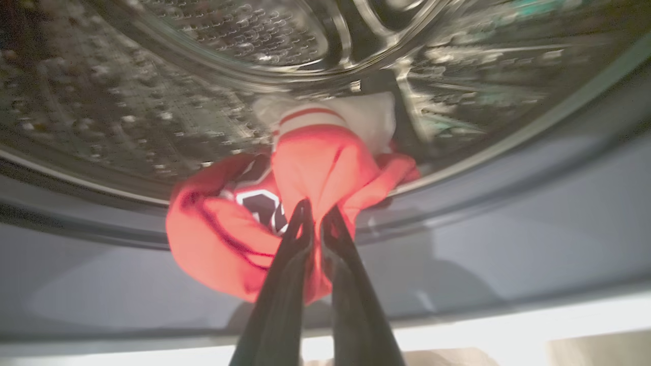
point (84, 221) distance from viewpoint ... 165 millimeters
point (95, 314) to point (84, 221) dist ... 65 millimeters
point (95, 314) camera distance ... 142 millimeters
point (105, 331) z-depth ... 141 millimeters
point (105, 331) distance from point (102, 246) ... 55 millimeters
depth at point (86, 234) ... 162 millimeters
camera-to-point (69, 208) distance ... 164 millimeters
